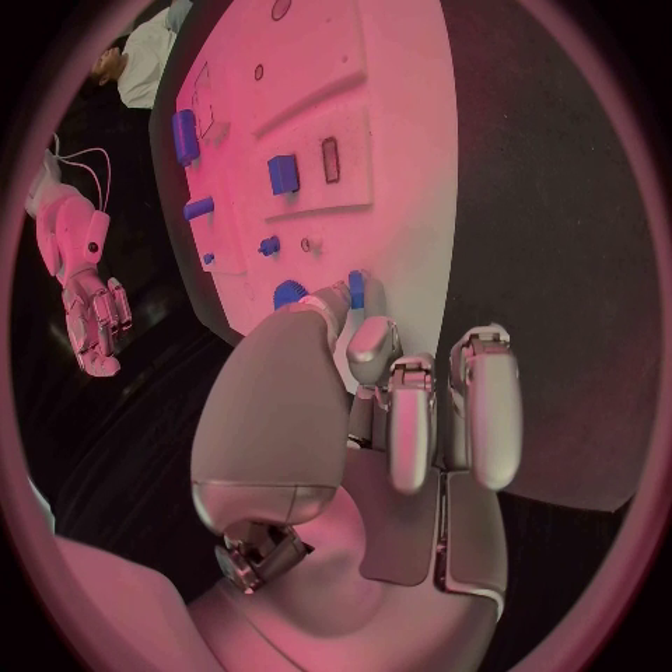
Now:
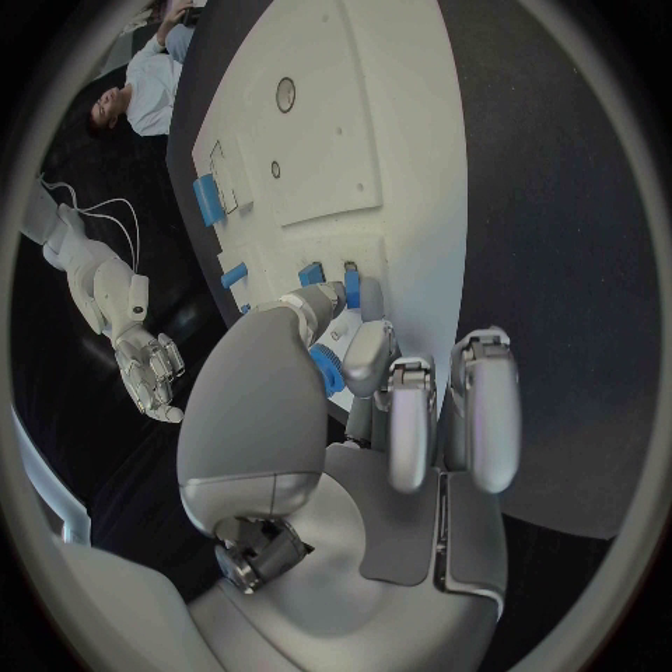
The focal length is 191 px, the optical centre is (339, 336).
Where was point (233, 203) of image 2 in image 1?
[208, 121]
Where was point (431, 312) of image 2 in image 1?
[428, 188]
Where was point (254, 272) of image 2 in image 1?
[221, 207]
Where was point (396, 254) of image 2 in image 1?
[384, 123]
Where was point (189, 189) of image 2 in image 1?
[167, 144]
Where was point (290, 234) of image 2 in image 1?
[264, 141]
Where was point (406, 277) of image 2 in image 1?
[396, 148]
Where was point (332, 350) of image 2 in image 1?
[302, 286]
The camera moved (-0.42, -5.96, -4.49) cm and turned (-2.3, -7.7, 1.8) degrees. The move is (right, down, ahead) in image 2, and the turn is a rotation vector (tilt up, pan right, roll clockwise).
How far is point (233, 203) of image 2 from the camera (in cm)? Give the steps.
In image 1: (208, 121)
Lens distortion: too large to triangulate
Estimated depth ≈ 17.4 cm
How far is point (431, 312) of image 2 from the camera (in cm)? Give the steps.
In image 1: (428, 188)
Lens distortion: too large to triangulate
Estimated depth ≈ 12.5 cm
